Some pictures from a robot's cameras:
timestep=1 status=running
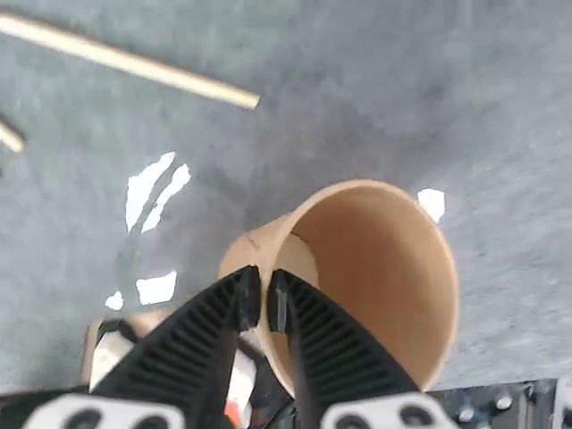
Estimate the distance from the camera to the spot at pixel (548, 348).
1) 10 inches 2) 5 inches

1

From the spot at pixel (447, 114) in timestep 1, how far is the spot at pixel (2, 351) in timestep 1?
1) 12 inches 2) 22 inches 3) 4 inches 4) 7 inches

1

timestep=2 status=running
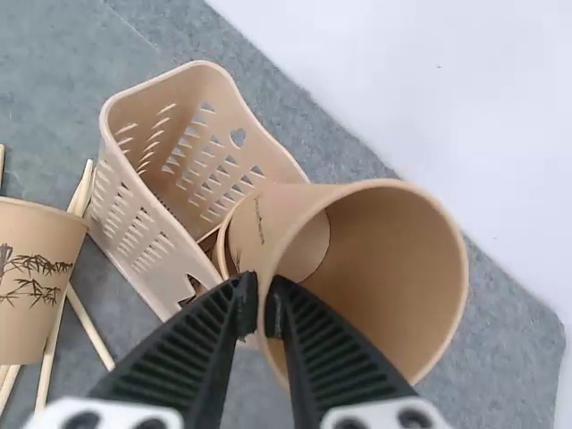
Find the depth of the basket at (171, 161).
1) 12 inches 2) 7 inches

1

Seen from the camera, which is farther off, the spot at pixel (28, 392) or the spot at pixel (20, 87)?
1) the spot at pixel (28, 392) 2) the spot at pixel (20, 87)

2

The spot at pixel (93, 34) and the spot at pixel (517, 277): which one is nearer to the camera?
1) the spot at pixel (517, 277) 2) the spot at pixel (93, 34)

2

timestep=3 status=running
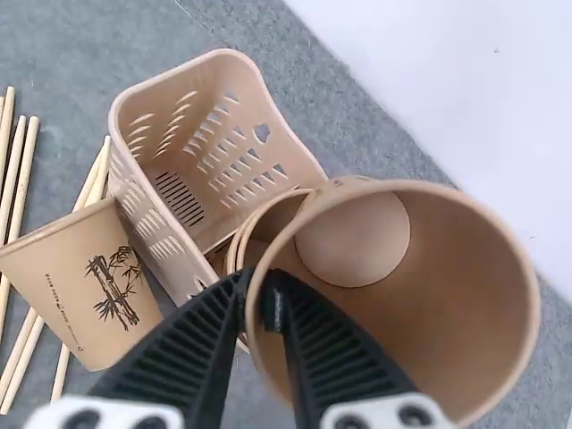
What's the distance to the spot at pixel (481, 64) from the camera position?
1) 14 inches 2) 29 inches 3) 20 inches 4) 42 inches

1

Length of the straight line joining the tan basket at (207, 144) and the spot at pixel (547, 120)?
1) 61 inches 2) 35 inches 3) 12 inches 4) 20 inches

3

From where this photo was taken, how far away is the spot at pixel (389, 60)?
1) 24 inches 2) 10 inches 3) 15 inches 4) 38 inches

3

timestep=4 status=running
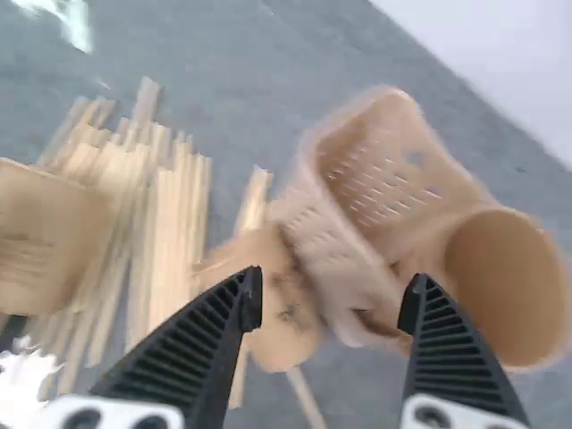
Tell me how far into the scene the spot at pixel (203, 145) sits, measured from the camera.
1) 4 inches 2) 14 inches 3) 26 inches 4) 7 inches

2

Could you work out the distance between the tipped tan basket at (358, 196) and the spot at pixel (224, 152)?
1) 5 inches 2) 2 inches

1

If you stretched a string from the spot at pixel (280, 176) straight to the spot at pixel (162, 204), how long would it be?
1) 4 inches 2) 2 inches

1

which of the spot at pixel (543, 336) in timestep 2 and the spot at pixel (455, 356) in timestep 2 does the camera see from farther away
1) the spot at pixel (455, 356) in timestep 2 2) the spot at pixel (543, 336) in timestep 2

2

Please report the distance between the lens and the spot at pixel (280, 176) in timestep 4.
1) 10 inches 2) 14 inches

2

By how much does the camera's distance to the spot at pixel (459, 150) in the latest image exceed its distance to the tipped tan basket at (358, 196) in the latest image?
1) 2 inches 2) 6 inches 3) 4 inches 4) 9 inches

3

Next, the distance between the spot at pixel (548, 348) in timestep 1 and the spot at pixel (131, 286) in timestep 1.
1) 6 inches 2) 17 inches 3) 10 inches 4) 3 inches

3

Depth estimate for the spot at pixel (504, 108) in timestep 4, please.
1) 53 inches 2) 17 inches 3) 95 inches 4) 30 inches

2

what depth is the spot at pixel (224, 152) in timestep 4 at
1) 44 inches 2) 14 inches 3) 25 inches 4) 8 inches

2

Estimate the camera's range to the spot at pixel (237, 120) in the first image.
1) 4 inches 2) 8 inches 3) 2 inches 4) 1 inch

2

